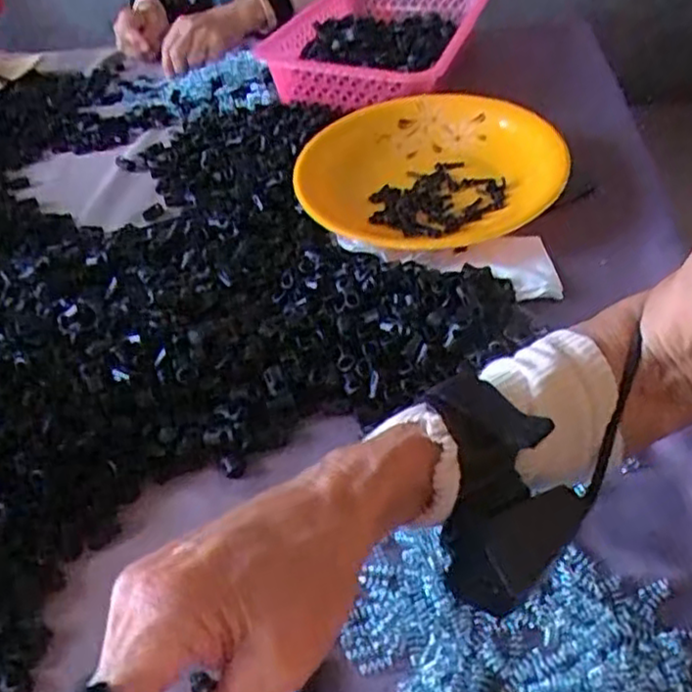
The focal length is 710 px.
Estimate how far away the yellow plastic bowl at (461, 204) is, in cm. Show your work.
Endpoints: (293, 172), (570, 172)
Actual size ≈ 26.2 cm
Size in the image = 570 - 293 = 277 px
Depth = focal length * actual size / size in the image = 710 * 26.2 / 277 = 67.2 cm
